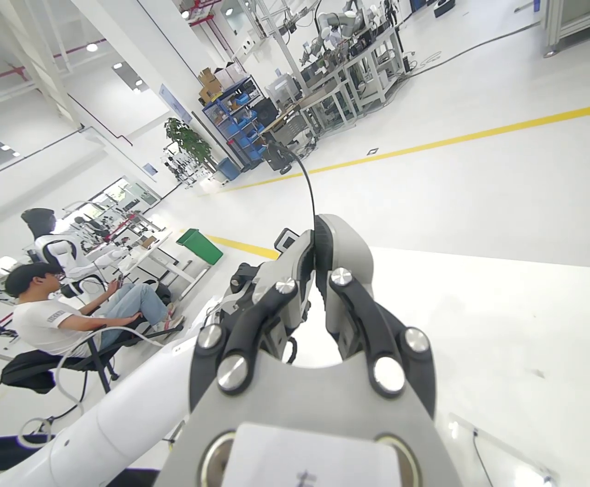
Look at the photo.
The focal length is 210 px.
Along the optical axis, what's the offset from pixel column 510, row 158 to pixel column 213, row 113? -> ~367 centimetres
Pixel column 515, row 412 and pixel column 85, row 65: which one is nearer to the camera? -> pixel column 515, row 412
Give me the range from the camera to pixel column 490, row 281. -> ~38 centimetres
